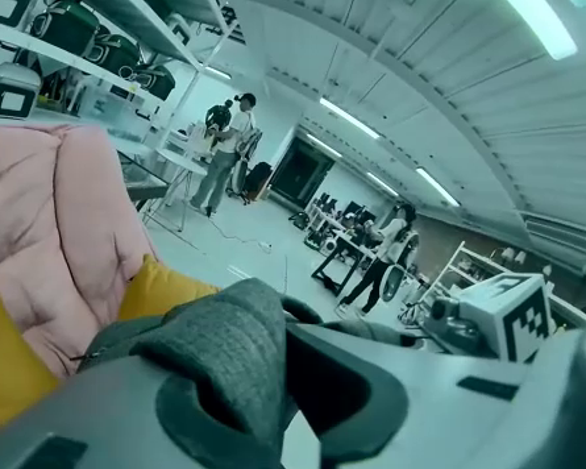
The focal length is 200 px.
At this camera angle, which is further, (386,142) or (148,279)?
(386,142)

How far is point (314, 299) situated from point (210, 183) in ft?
6.613

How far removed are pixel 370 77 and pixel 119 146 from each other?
10.464 ft

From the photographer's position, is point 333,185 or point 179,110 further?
point 333,185

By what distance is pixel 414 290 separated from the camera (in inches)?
167.36

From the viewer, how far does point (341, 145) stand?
4.237 metres

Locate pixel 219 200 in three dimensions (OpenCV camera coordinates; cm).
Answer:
(-101.1, -46.1, 259.2)

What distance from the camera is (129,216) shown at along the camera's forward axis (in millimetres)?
382

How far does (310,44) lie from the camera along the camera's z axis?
7.314 ft

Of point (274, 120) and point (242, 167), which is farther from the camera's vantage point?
point (274, 120)

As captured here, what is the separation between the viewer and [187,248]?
173.0cm

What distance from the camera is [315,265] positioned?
3.625 metres

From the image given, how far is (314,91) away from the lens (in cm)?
358.6

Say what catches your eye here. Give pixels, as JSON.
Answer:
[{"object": "grey shoulder strap", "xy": [231, 357]}]

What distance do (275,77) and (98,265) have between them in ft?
15.190

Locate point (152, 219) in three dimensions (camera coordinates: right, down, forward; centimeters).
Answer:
(-140.9, -14.3, 171.4)

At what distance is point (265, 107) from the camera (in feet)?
13.542

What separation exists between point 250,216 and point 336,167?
7.608 ft
